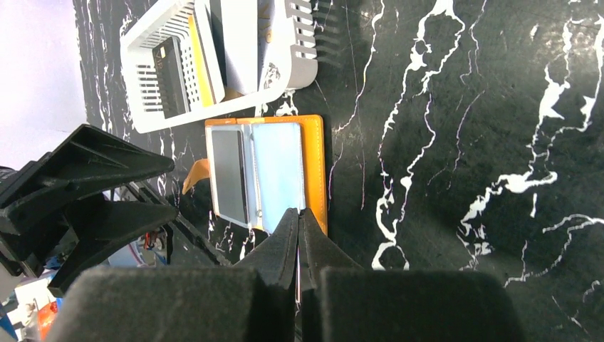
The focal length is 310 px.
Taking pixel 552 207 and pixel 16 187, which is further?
pixel 16 187

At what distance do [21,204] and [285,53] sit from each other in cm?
19.8

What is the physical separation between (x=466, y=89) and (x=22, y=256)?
1.039 ft

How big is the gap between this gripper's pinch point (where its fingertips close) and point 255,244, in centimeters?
17.6

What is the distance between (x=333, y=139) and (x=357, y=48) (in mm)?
62

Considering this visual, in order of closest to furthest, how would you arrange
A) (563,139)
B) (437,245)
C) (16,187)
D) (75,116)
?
(563,139)
(437,245)
(16,187)
(75,116)

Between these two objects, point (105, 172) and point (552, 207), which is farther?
point (105, 172)

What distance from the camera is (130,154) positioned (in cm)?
27.1

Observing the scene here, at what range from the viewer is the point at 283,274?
0.07 metres

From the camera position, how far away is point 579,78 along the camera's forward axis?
126mm

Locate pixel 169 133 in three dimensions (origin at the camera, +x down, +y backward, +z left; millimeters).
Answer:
(-53, -400, 173)

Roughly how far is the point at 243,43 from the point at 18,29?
596mm

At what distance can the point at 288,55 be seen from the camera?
0.18 metres

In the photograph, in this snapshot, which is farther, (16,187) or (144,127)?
(144,127)

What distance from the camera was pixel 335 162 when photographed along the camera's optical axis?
0.22 meters

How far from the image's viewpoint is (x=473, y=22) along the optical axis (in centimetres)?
14.8

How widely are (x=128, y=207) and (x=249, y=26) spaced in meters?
0.23

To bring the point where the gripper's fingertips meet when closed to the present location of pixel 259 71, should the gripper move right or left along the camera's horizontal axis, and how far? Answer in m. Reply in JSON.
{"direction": "left", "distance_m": 0.031}

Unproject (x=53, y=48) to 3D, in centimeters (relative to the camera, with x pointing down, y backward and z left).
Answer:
(-24.5, -59.7, 48.8)

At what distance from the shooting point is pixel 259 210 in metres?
0.28

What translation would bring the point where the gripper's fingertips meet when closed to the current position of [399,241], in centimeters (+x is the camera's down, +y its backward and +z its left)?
(2.4, -4.8, -6.4)

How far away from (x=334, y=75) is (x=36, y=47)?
0.67 m

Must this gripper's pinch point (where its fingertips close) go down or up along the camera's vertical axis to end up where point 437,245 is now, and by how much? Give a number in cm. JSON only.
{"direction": "down", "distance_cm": 2.3}

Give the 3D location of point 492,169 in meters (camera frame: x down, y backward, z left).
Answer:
(-0.002, -0.154, -0.096)

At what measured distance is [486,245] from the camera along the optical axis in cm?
16.2

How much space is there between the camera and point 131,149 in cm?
27.3

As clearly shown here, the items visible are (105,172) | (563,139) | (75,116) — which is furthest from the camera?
(75,116)
